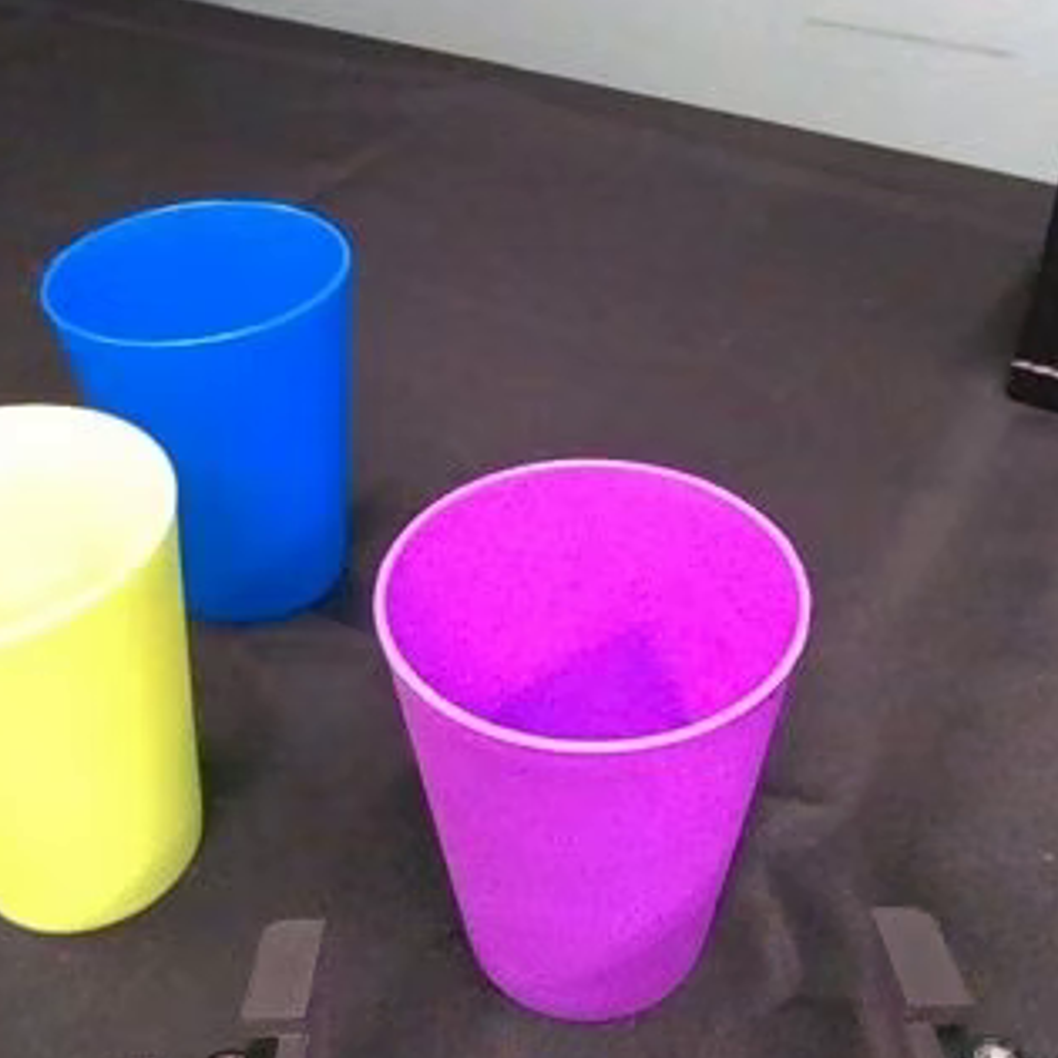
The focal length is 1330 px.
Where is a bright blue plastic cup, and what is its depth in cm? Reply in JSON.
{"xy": [213, 387], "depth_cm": 26.1}
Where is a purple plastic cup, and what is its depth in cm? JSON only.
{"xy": [586, 616], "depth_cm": 23.4}
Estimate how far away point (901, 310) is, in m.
0.417
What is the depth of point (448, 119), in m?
0.545
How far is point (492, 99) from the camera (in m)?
0.559
